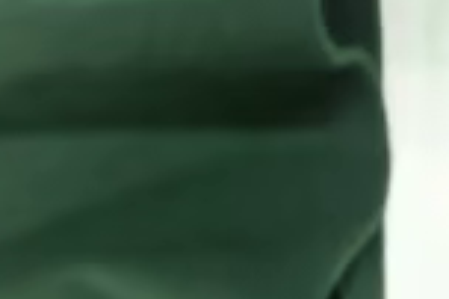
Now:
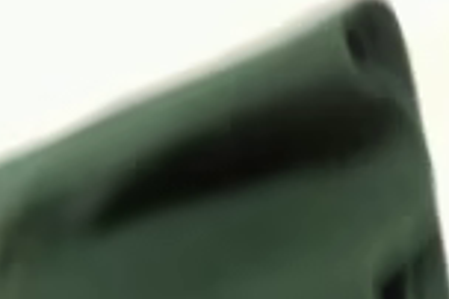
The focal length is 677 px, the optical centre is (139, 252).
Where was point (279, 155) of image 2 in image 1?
[175, 108]
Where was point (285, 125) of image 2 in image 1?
[185, 73]
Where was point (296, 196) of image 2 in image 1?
[193, 160]
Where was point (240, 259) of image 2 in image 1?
[120, 222]
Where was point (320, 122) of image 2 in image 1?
[232, 77]
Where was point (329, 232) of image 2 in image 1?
[230, 207]
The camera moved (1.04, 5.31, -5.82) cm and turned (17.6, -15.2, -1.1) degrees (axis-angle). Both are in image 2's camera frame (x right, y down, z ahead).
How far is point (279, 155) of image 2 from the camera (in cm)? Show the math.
In image 1: (175, 108)
Lens distortion: small
Corrected for the turn = (175, 108) rotated by (-17.6, 15.2, 1.1) degrees = (362, 320)
Parallax in y = 320 - 155 = 165 px
Pixels from centre = 320 - 252 = 68 px
Depth = (focal length * move down - pixels from centre * move ahead) / parallax = (677 * 5.31 - 68 * (-5.82)) / 165 = (3594.87 - (-395.76)) / 165 = 3990.63 / 165 = 24.2 cm
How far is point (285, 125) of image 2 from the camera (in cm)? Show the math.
In image 1: (185, 73)
Lens distortion: small
Corrected for the turn = (185, 73) rotated by (-17.6, 15.2, 1.1) degrees = (371, 285)
Parallax in y = 285 - 125 = 160 px
Pixels from centre = 285 - 252 = 33 px
Depth = (focal length * move down - pixels from centre * move ahead) / parallax = (677 * 5.31 - 33 * (-5.82)) / 160 = (3594.87 - (-192.06)) / 160 = 3786.93 / 160 = 23.7 cm
